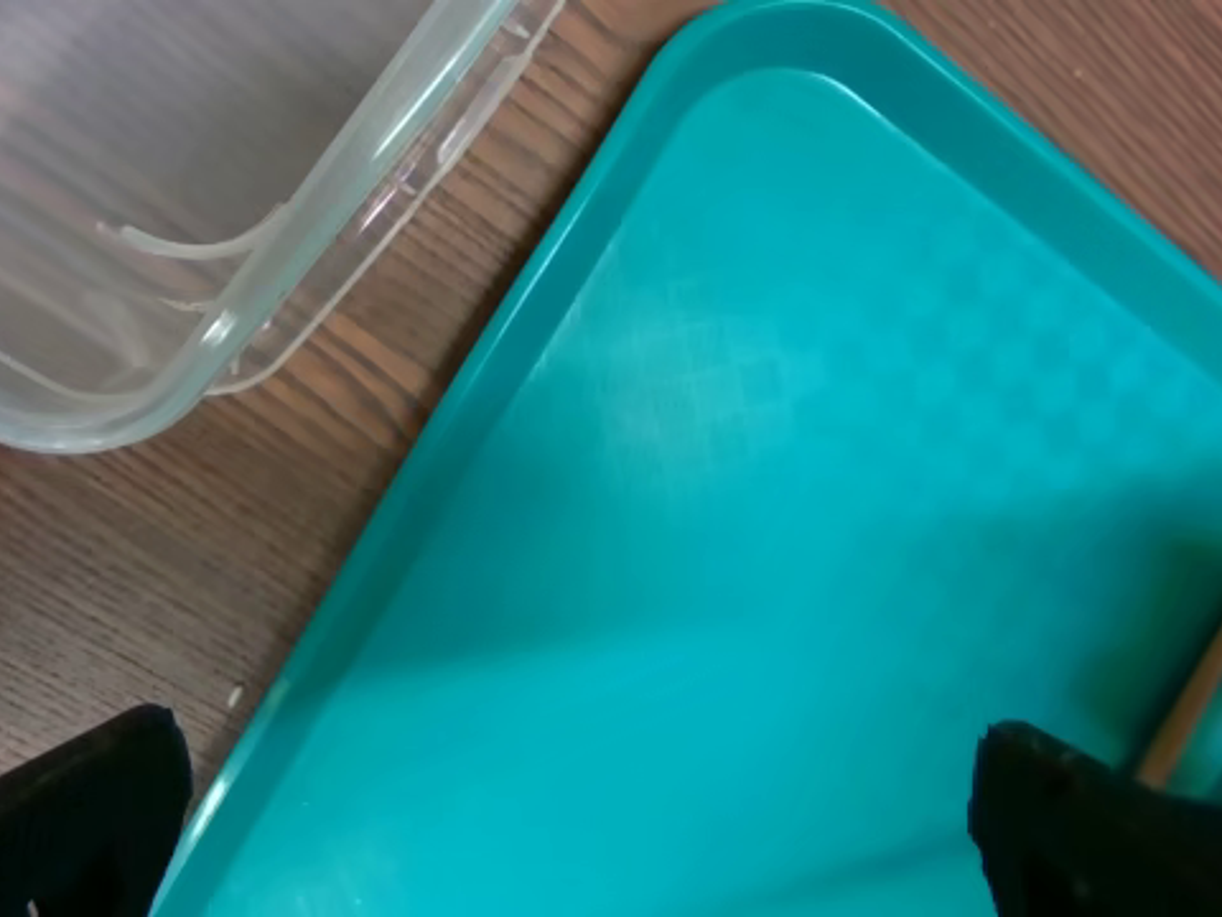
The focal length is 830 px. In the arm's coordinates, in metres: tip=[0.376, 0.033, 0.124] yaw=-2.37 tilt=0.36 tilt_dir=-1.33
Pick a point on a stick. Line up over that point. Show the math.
Stick: pixel (1195, 699)
Where the gripper would land: (488, 518)
Offset right in the image ≈ 0.230 m
Offset up in the image ≈ -0.066 m
Image right, in the arm's axes = (cos(yaw), sin(yaw)) = (cos(-2.37), sin(-2.37)) = (-0.717, -0.697)
Image up, in the arm's axes = (-sin(yaw), cos(yaw)) = (0.697, -0.717)
Move = offset right × image right + offset up × image up = 0.230 × (-0.717, -0.697) + (-0.066) × (0.697, -0.717) = (-0.211, -0.113) m
New position = tip + move = (0.376, 0.033) + (-0.211, -0.113) = (0.165, -0.080) m
Distance to move = √((-0.211)² + (-0.113)²) = 0.239 m
Lined up already (within 0.02 m)? 0.239 ≥ 0.02, so no
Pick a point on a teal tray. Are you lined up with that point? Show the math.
Teal tray: pixel (871, 454)
Where the gripper would land: (488, 518)
Offset right in the image ≈ 0.109 m
Offset up in the image ≈ 0.016 m
Image right, in the arm's axes = (cos(yaw), sin(yaw)) = (cos(-2.37), sin(-2.37)) = (-0.717, -0.697)
Image up, in the arm's axes = (-sin(yaw), cos(yaw)) = (0.697, -0.717)
Move = offset right × image right + offset up × image up = 0.109 × (-0.717, -0.697) + 0.016 × (0.697, -0.717) = (-0.067, -0.087) m
New position = tip + move = (0.376, 0.033) + (-0.067, -0.087) = (0.309, -0.054) m
Distance to move = √((-0.067)² + (-0.087)²) = 0.110 m
Lined up (within 0.02 m)? 0.110 ≥ 0.02, so no
